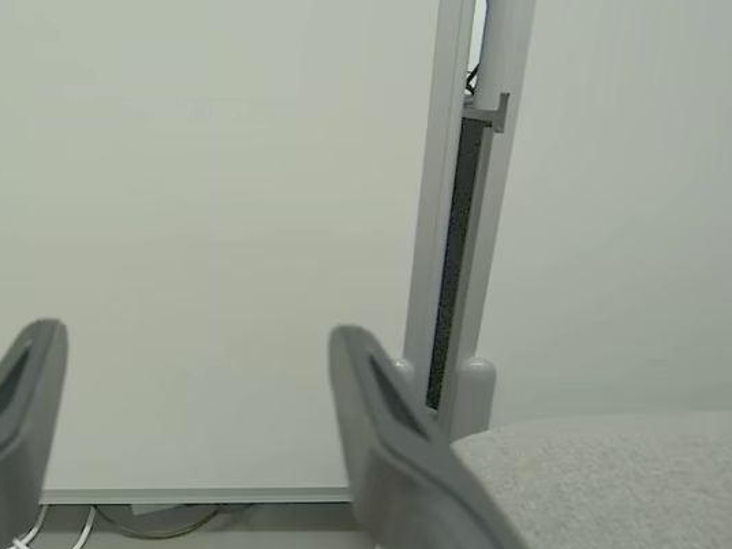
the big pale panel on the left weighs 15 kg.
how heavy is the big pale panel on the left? it weighs 15 kg.
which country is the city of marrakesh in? marrakesh is in morocco.
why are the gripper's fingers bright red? they aren't red, the gripper's fingers are grey.
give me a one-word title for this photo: partitions
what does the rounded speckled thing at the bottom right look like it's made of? some kind of woven fabric
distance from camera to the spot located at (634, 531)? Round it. About 33 cm.
